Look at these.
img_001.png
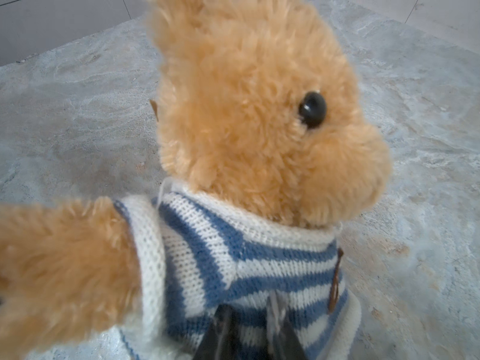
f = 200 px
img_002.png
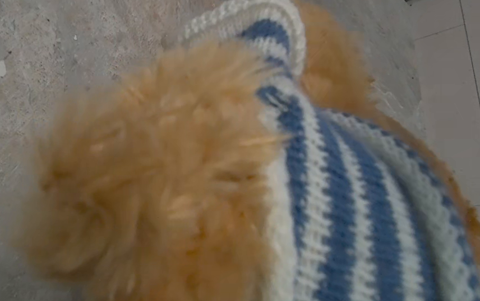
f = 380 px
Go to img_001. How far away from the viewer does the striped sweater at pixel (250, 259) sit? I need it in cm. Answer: About 8.3 centimetres.
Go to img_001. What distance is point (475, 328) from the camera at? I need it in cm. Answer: About 15.0 centimetres.
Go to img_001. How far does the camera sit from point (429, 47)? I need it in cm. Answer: About 35.1 centimetres.
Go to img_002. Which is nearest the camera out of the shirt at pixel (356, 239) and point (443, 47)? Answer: The shirt at pixel (356, 239).
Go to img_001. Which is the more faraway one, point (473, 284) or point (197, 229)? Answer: Point (473, 284).
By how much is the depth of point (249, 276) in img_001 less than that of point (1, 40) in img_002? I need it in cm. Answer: 10.5 centimetres.
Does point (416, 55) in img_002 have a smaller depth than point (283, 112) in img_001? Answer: No.
